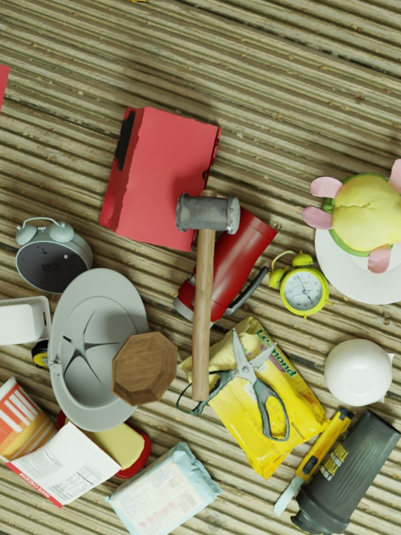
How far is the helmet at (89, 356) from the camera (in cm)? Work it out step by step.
Edge pixels: (112, 270), (83, 430)
Physical span across the view ≈ 27.3 cm
Span in pixels = √((112 − 83)² + (430 − 270)²) = 163 px
Focal length ≈ 680 px
Depth = focal length × physical span / span in pixels = 680 × 27.3 / 163 = 113.9 cm
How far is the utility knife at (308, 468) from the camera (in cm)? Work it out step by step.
Edge pixels: (348, 409), (273, 511)
Physical span across the view ≈ 21.6 cm
Span in pixels = √((348 − 273)² + (511 − 409)²) = 127 px
Depth = focal length × physical span / span in pixels = 680 × 21.6 / 127 = 115.7 cm
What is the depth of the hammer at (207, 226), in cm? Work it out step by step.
Edge pixels: (205, 194), (205, 400)
Physical span across the view ≈ 32.2 cm
Span in pixels = 400 − 194 = 206 px
Depth = focal length × physical span / span in pixels = 680 × 32.2 / 206 = 106.3 cm
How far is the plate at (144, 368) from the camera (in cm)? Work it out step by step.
Edge pixels: (143, 332), (143, 404)
Physical span across the view ≈ 11.8 cm
Span in pixels = 404 − 332 = 72 px
Depth = focal length × physical span / span in pixels = 680 × 11.8 / 72 = 111.4 cm
